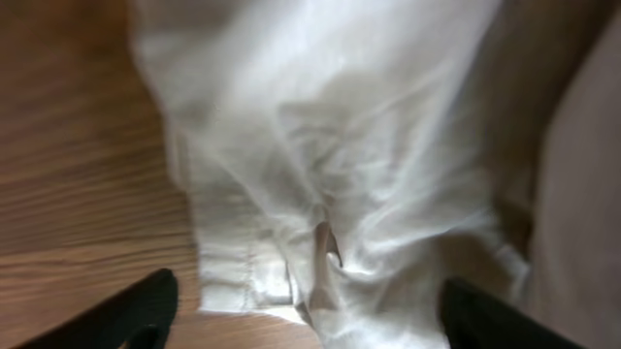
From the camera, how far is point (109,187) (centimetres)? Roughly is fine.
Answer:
15 cm, roughly.
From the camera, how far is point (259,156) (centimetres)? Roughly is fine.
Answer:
16 cm, roughly.
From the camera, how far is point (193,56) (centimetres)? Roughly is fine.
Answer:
13 cm, roughly.
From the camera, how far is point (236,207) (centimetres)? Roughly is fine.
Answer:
17 cm, roughly.
